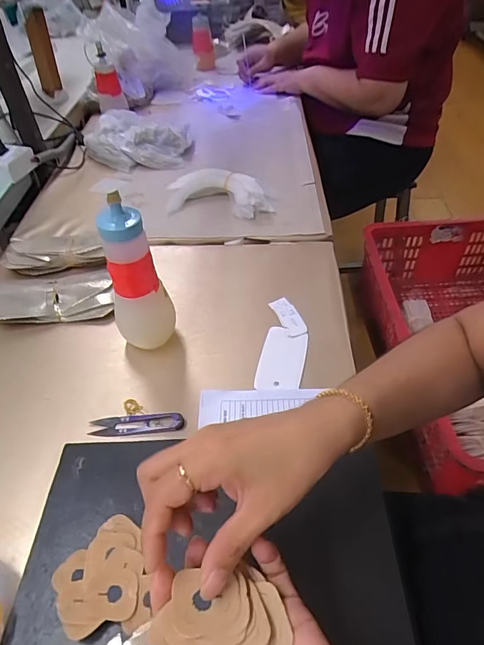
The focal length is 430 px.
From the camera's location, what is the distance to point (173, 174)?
823 mm

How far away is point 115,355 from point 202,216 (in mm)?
304

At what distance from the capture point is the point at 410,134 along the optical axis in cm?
103.8

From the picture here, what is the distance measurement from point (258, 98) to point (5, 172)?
62.2 cm

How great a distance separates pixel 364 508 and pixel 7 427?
15.17 inches

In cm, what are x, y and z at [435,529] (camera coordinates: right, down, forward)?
(19.6, 21.0, 43.5)

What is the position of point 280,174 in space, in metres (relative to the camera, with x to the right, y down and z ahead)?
(0.089, -0.341, 0.989)

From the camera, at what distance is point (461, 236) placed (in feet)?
3.31

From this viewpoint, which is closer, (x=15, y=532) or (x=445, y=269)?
(x=15, y=532)

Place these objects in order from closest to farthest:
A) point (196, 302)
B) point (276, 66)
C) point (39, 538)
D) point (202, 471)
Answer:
point (202, 471), point (39, 538), point (196, 302), point (276, 66)

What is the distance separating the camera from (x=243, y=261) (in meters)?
0.66

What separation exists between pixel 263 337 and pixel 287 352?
4.3cm

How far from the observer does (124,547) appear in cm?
35.0

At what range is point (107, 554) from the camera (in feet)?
1.14

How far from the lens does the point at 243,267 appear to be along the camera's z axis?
650 mm

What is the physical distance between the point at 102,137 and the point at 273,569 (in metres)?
0.84

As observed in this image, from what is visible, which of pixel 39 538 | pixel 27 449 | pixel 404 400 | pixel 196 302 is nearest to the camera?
pixel 404 400

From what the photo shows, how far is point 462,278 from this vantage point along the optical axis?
110.1cm

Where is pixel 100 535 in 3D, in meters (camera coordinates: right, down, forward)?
(-0.117, 0.176, 0.356)

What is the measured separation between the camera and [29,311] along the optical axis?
0.57m

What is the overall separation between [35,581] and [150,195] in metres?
0.59

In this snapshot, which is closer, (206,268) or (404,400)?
(404,400)

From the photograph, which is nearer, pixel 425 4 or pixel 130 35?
pixel 425 4
